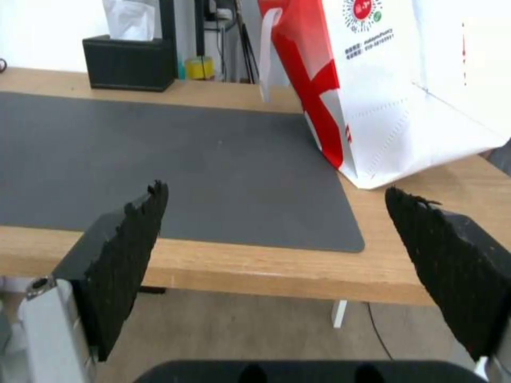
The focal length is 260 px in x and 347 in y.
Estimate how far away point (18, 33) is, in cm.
80.2
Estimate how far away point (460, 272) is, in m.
0.09
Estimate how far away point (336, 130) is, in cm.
37.6
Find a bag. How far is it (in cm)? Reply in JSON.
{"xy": [384, 76], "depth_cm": 32.2}
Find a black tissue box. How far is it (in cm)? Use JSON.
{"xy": [120, 64], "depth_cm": 68.0}
